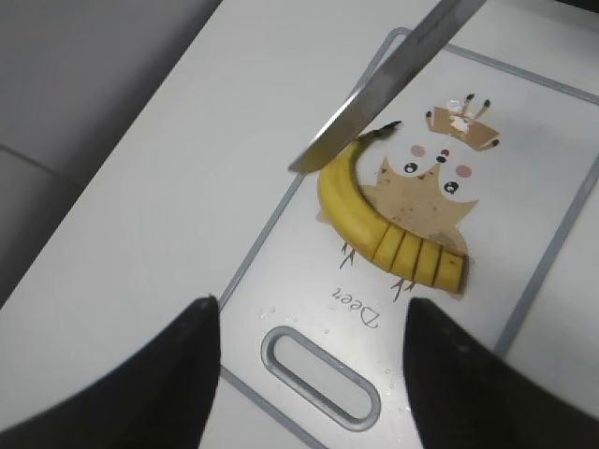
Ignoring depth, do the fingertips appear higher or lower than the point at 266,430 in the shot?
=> higher
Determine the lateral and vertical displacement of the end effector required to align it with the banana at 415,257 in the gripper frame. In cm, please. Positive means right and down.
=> 8.4, 8.8
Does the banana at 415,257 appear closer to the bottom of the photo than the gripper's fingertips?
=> no
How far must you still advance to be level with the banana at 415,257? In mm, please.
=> 223
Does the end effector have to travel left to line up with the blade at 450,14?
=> no
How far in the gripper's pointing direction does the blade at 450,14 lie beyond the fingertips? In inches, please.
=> 1.8
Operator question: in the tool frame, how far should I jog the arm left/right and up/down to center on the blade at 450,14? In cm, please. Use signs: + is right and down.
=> 4.1, -7.9
